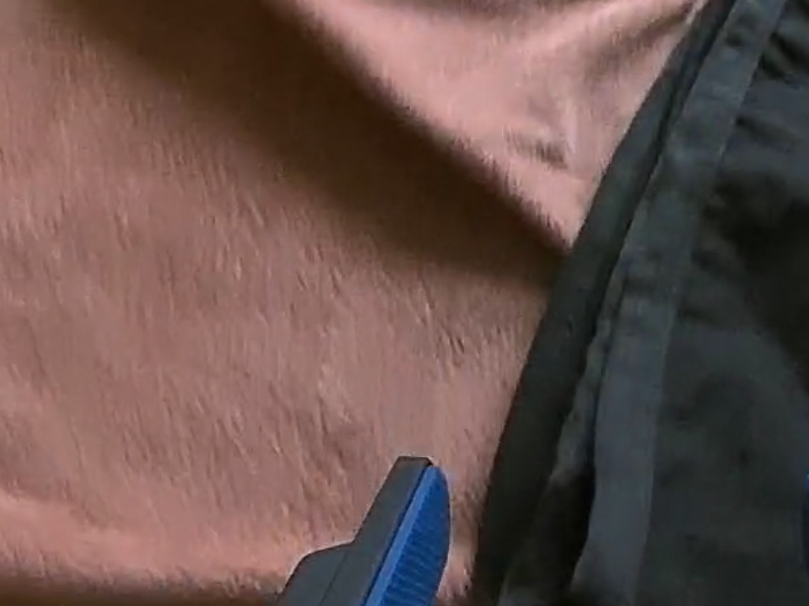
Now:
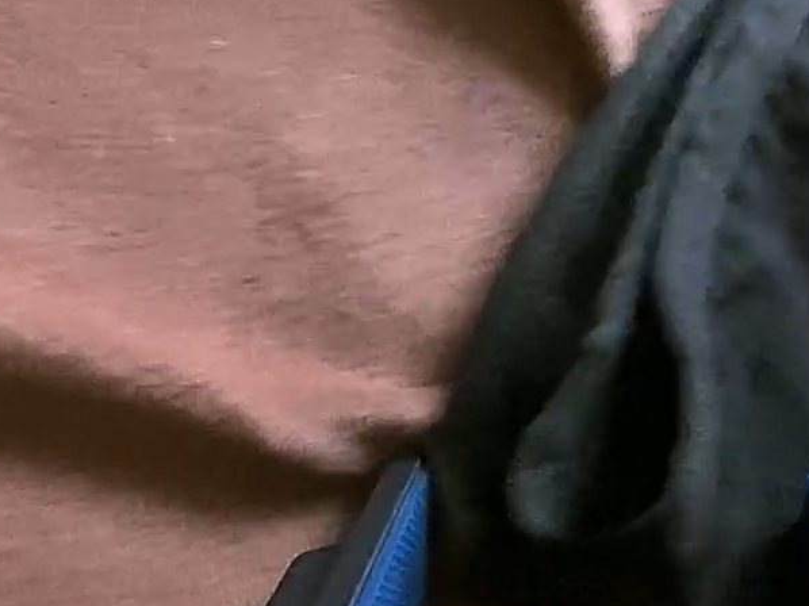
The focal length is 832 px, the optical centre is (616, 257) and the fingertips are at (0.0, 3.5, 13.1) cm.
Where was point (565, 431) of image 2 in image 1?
[533, 556]
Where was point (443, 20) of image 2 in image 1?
[417, 259]
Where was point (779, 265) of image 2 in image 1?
[745, 361]
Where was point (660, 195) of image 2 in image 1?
[605, 343]
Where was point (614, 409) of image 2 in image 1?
[569, 530]
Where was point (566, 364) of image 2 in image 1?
[537, 503]
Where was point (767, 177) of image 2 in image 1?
[725, 285]
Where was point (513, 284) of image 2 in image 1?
[511, 446]
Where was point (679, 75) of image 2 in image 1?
[626, 224]
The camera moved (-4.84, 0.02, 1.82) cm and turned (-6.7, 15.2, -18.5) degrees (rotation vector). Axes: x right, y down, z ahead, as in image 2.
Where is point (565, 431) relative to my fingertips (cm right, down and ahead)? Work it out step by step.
In image 1: (533, 556)
Lens distortion: small
Without the rotation = (533, 556) rotated by (6.7, -15.2, 18.5) degrees = (227, 390)
Parallax in x = 227 − 565 = -338 px
Pixels from centre = 227 − 616 = -389 px
Depth = (focal length × move right − pixels from centre × move ahead) ÷ parallax = (832 × (-4.84) − (-389) × 1.82) ÷ (-338) = (-4026.88 − (-707.98)) ÷ (-338) = -3318.9 ÷ (-338) = 9.8 cm
Right of the camera = (x − centre x) × depth ÷ focal length = (565 − 616) × 9.8 ÷ 832 = -0.6 cm
Down from the camera = (y − centre y) × depth ÷ focal length = (431 − 257) × 9.8 ÷ 832 = 2.0 cm
Offset = (right, down, depth) − fingertips = (-0.6, 2.0, 9.8) − (0.0, 3.5, 13.1) = (-0.6, -1.5, -3.3) cm
Would closing now pinch that exact spot? no
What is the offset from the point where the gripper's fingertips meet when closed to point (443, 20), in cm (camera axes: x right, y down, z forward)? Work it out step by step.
In image 1: (417, 259)
Lens distortion: small
Without the rotation = (417, 259) rotated by (6.7, -15.2, 18.5) degrees = (189, 48)
Parallax in x = 189 − 443 = -254 px
Pixels from centre = 189 − 616 = -427 px
Depth = (focal length × move right − pixels from centre × move ahead) ÷ parallax = (832 × (-4.84) − (-427) × 1.82) ÷ (-254) = (-4026.88 − (-777.14)) ÷ (-254) = -3249.74 ÷ (-254) = 12.8 cm
Right of the camera ≈ -2.8 cm
Down from the camera ≈ -3.8 cm
Offset = (right, down, depth) − fingertips = (-2.8, -3.8, 12.8) − (0.0, 3.5, 13.1) = (-2.8, -7.3, -0.3) cm
Would closing now pinch that exact spot? no
